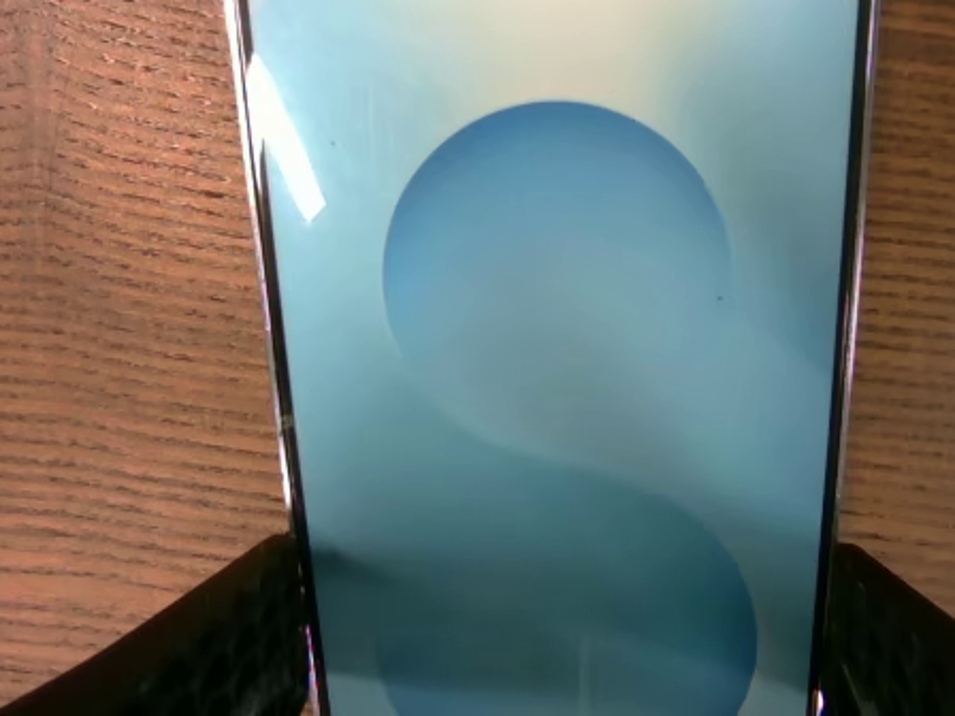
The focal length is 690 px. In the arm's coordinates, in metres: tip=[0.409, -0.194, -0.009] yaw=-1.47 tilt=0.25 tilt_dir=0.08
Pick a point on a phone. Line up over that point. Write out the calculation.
Phone: pixel (557, 333)
Where the gripper would land: (561, 578)
Error right in the picture: about -0.001 m
Error up in the picture: about 0.036 m
Picture right, in the arm's axes = (cos(yaw), sin(yaw)) = (cos(-1.47), sin(-1.47)) = (0.101, -0.995)
Picture up, in the arm's axes = (-sin(yaw), cos(yaw)) = (0.995, 0.101)
Move = error right * picture right + error up * picture up = -0.001 * (0.101, -0.995) + 0.036 * (0.995, 0.101) = (0.036, 0.005) m
Goal = tip + move = (0.409, -0.194) + (0.036, 0.005) = (0.445, -0.189) m
Length of the move = sqrt(0.036^2 + 0.005^2) = 0.036 m
Already lined up (within 0.02 m)? 0.036 >= 0.02, so no
